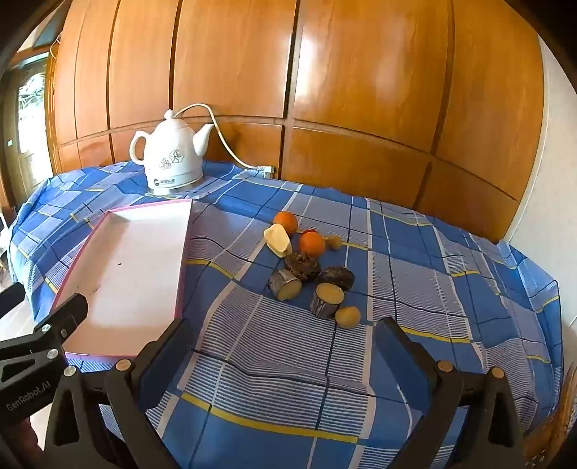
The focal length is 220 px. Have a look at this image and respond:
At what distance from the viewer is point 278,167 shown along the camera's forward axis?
0.571m

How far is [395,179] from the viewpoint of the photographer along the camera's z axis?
501 mm

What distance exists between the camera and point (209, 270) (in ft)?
0.855

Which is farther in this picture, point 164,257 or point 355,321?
point 164,257

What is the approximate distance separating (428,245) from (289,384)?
1.298 ft

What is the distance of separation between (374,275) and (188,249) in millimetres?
273

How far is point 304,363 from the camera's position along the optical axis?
197 millimetres

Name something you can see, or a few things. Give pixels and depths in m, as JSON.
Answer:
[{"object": "white ceramic electric kettle", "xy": [171, 159], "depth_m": 0.409}]

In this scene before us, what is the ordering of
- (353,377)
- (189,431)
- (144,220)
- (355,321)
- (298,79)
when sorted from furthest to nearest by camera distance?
(298,79), (144,220), (355,321), (353,377), (189,431)

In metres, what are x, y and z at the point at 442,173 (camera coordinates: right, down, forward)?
(0.414, -0.207, 0.445)

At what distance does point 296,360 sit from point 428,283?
0.839 ft

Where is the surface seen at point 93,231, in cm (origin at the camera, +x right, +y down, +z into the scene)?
(-32.7, -3.6, 27.6)

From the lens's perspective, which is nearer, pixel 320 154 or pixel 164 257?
pixel 164 257

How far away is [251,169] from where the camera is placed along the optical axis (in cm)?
59.5

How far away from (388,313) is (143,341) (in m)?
0.289

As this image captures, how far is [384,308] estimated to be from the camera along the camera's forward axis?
26.0cm

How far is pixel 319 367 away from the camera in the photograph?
194 mm

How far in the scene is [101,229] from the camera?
0.299 meters
